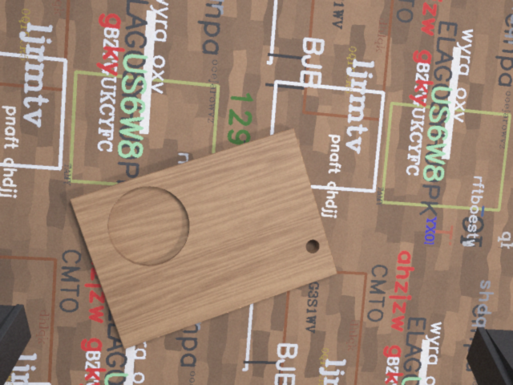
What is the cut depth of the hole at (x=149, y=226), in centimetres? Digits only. 0.5
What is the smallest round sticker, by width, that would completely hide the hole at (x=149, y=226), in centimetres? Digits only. 4.7
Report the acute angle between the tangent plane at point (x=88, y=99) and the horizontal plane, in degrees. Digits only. 0
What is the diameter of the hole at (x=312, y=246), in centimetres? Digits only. 0.9
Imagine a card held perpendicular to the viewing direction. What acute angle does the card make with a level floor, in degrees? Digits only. 9
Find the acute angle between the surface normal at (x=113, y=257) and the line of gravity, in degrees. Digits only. 0
